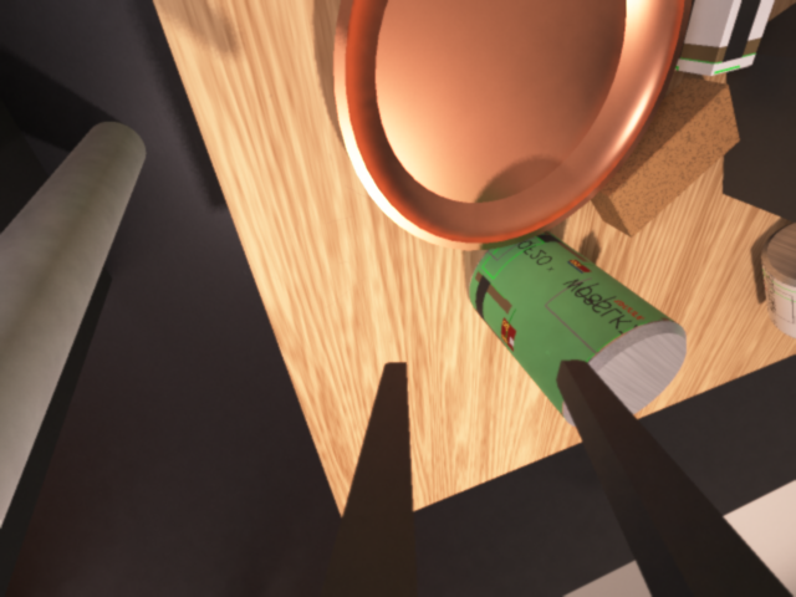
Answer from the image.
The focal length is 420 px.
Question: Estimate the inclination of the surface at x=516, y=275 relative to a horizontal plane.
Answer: 90°

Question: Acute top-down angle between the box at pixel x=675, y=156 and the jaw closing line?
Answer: 43°

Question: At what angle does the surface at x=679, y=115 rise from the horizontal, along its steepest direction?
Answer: 90°

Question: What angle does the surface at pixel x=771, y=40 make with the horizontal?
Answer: 90°

